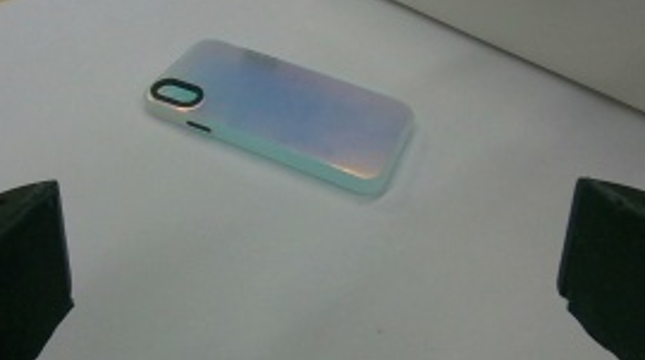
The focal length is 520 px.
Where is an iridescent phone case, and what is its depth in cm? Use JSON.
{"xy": [292, 113], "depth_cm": 30.0}
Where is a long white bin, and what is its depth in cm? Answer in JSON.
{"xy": [541, 5], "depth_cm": 32.2}
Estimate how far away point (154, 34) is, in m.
0.36
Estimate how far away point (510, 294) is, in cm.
22.7
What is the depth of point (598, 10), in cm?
30.0
